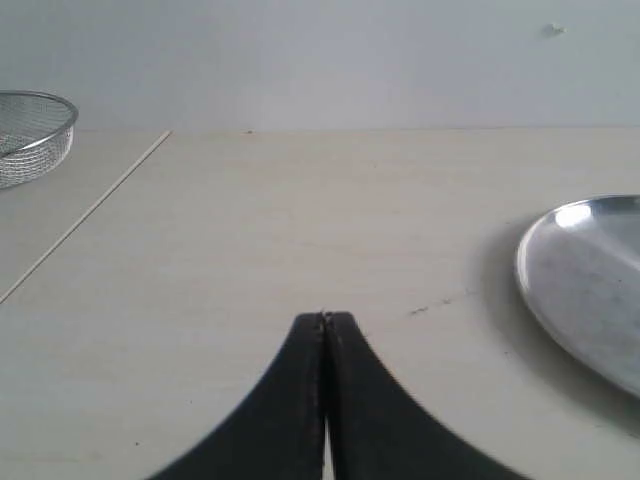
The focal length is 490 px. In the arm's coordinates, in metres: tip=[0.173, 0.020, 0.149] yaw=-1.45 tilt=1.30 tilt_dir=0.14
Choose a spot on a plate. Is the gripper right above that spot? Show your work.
Plate: pixel (591, 280)
Spot straight below the gripper: below the picture
Offset right in the picture ≈ 0.206 m
Offset up in the picture ≈ 0.215 m
Picture right, in the arm's axes = (cos(yaw), sin(yaw)) = (cos(-1.45), sin(-1.45)) = (0.121, -0.993)
Picture up, in the arm's axes = (-sin(yaw), cos(yaw)) = (0.993, 0.121)
Move = offset right · picture right + offset up · picture up = 0.206 · (0.121, -0.993) + 0.215 · (0.993, 0.121) = (0.238, -0.179) m
New position = tip + move = (0.173, 0.020) + (0.238, -0.179) = (0.411, -0.159) m
Length of the move = √(0.238² + (-0.179)²) = 0.298 m
Lined up (within 0.02 m)? 0.298 ≥ 0.02, so no
